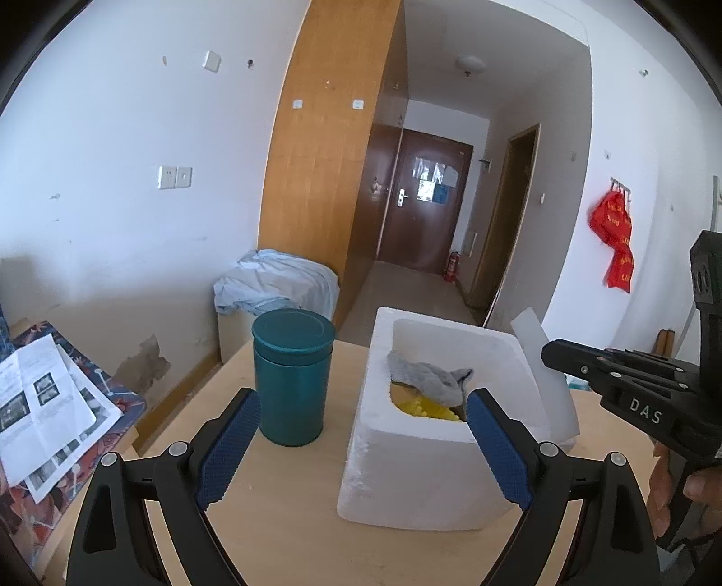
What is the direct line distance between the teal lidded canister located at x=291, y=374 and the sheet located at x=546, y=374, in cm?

Approx. 21.5 centimetres

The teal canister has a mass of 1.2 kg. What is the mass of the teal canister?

1.2 kg

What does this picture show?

It shows a gripper's view of a light wooden table with a teal canister and an open white foam box, in a room with a hallway leading to a brown door.

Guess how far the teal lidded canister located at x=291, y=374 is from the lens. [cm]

Approx. 24.8 centimetres

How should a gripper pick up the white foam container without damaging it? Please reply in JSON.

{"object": "white foam container", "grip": "hold one side wall between the two jaws", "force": "gentle, since foam dents and crumbles easily", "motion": "lift slowly and keep it upright so the contents stay inside"}

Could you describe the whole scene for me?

A pale wooden table holds a teal lidded container and an open white foam box with grey cloth and something yellow inside, with gripper jaws in the foreground. Printed papers lie on a patterned surface at the left, and a hand holds a black device marked DAS at the right. Behind the table, a hallway beside a tall wooden cabinet leads to a dark brown door, and red bags hang on the white wall.

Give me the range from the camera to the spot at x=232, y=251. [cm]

Approx. 134.5 centimetres

